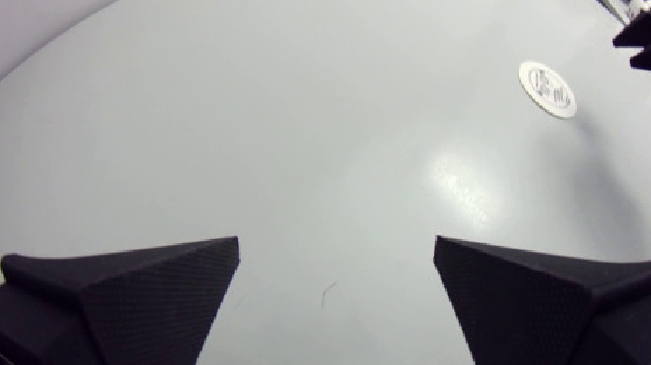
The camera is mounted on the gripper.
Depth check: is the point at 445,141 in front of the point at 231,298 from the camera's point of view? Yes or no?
no
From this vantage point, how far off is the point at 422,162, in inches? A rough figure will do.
roughly 11 inches
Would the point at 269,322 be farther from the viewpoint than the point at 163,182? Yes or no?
no
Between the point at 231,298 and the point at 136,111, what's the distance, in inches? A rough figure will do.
roughly 9 inches
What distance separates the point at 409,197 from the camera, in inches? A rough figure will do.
roughly 10 inches
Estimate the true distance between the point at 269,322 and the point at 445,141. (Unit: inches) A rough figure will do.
roughly 9 inches
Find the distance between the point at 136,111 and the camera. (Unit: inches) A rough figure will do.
roughly 11 inches
